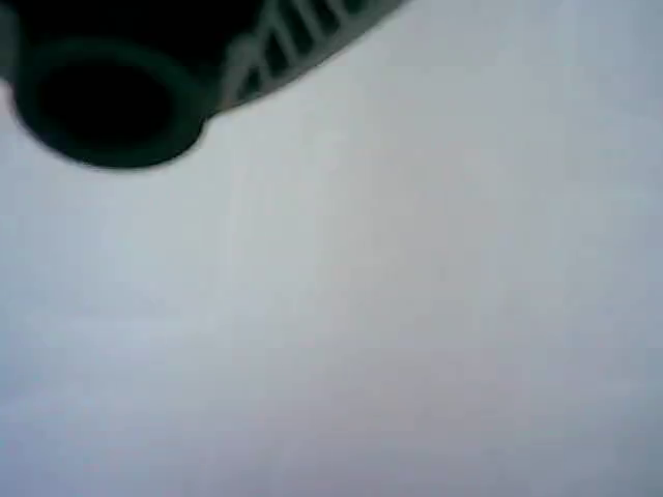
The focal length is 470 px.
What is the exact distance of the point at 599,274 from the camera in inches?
9.83

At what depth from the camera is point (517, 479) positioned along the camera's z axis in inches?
10.34

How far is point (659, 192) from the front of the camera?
0.798 ft

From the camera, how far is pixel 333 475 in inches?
10.76

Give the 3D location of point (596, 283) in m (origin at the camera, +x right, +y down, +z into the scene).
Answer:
(0.143, 0.022, 0.250)

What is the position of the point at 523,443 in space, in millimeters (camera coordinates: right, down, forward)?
(110, 112, 261)

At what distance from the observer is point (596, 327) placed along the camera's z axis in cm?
25.2

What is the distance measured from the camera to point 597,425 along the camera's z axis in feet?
0.842

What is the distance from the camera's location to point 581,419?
0.844 feet

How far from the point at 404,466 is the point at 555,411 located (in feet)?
0.291

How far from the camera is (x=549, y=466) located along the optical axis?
0.261m
